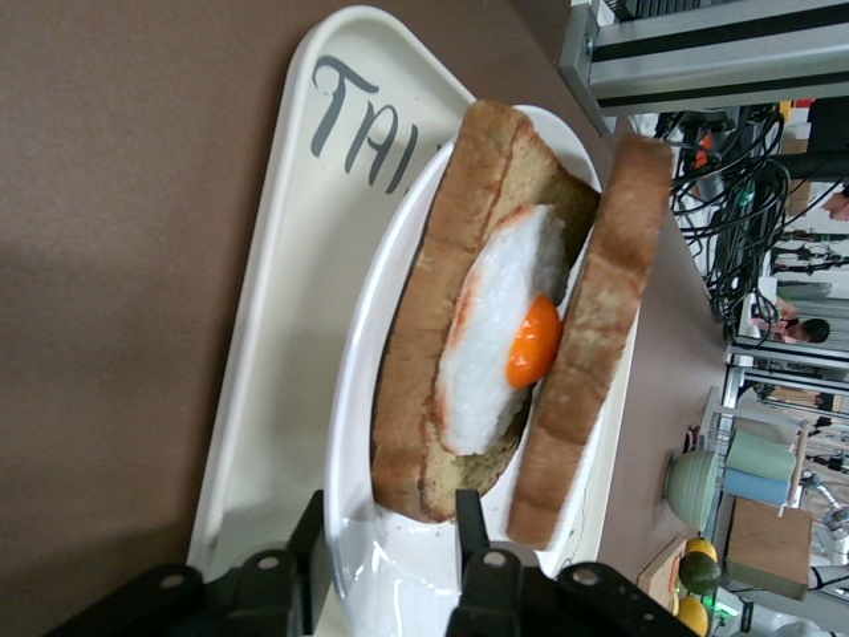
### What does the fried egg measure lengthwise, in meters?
0.090 m.

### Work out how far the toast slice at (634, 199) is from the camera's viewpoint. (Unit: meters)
0.154 m.

